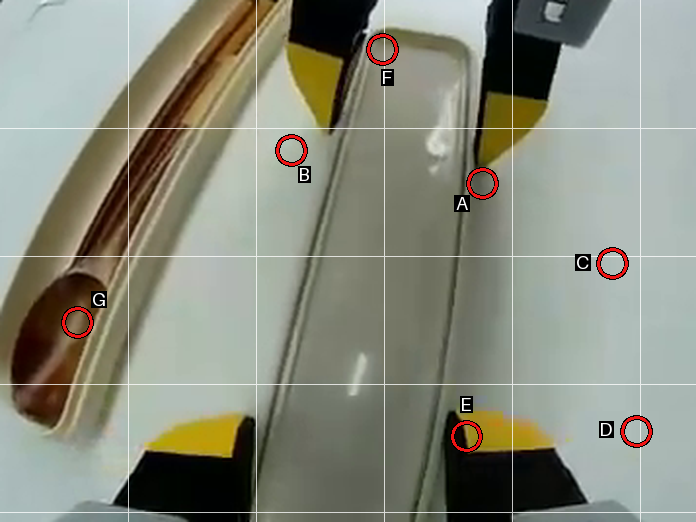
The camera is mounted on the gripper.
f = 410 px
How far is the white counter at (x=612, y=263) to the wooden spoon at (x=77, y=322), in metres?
Roughly 0.202m.
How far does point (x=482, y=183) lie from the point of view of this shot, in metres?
Roughly 0.154m.
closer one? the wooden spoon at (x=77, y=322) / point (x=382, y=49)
The wooden spoon at (x=77, y=322).
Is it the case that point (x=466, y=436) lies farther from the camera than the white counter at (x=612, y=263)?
No.
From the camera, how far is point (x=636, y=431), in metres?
Roughly 0.115m.
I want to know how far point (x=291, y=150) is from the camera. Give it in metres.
Roughly 0.161m.
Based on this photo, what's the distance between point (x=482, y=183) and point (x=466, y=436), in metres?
Roughly 0.099m.
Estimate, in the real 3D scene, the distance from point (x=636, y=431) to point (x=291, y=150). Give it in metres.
Roughly 0.174m.
